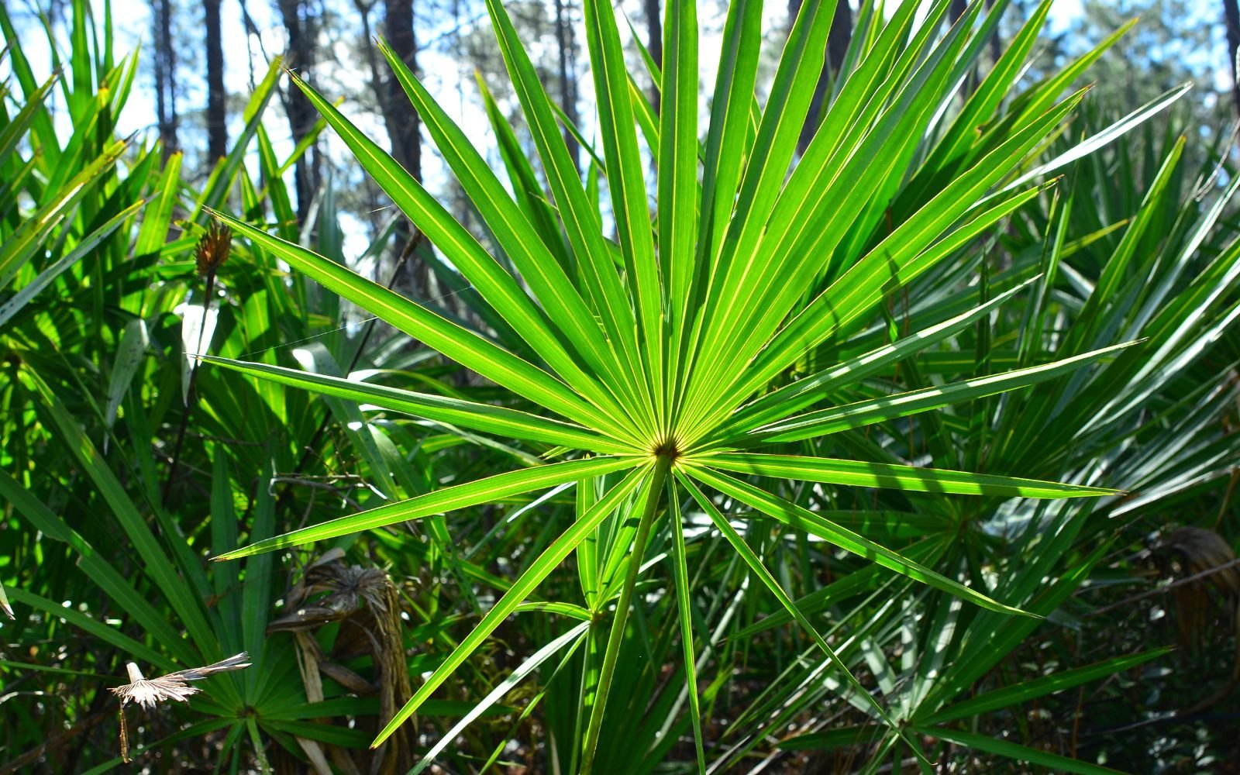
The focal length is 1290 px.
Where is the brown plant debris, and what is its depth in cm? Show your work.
Position in the image: (165, 688)
Edges: (121, 710), (245, 652)
Span in the image = √((245 − 121)² + (710 − 652)²) = 137 px
Real span ≈ 13.0 cm
Depth = focal length × real span ÷ span in the image = 1290 × 13.0 ÷ 137 = 122.4 cm
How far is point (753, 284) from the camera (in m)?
1.25
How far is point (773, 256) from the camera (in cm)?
122.8
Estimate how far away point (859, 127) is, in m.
1.18
